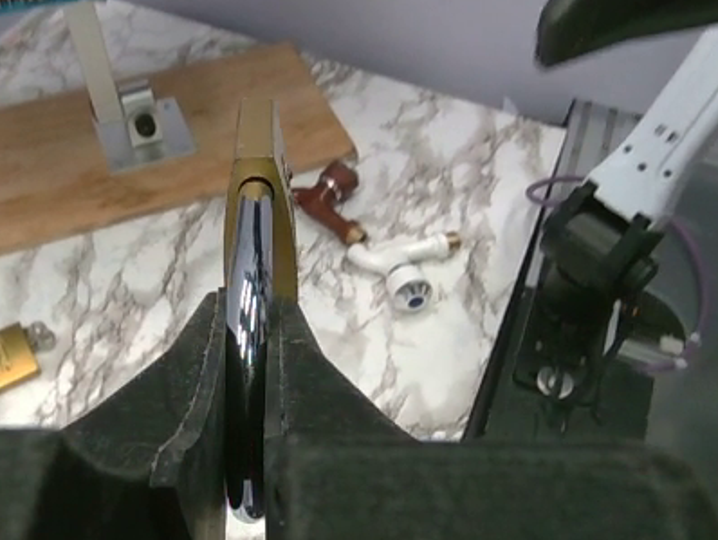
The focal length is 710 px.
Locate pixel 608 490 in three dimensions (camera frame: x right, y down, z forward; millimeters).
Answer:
(12, 11, 36)

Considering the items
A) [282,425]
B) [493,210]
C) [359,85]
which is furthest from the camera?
[359,85]

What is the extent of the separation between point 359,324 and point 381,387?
67 millimetres

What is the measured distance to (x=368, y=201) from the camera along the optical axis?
0.763 meters

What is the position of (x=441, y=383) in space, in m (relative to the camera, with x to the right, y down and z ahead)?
(0.070, 0.099, 0.638)

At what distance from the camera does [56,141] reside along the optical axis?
76.3 cm

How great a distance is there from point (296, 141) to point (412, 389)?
316mm

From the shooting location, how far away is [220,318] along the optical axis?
0.408 feet

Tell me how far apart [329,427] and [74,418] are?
1.862 feet

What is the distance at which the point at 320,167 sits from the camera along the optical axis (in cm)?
78.0

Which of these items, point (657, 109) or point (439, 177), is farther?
point (439, 177)

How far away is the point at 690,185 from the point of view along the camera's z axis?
0.813 m

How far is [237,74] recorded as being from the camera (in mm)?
856

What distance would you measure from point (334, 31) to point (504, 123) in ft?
0.822

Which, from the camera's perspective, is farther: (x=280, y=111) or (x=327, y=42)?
(x=327, y=42)

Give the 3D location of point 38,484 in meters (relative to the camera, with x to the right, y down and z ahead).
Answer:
(-0.015, 0.010, 0.033)

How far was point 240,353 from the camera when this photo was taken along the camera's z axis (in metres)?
0.121

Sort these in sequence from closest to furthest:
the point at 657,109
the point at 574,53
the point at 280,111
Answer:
1. the point at 574,53
2. the point at 657,109
3. the point at 280,111

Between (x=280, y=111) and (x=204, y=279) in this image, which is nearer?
(x=204, y=279)

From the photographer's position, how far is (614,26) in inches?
6.48

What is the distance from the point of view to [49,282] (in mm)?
665

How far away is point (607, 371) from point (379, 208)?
270mm
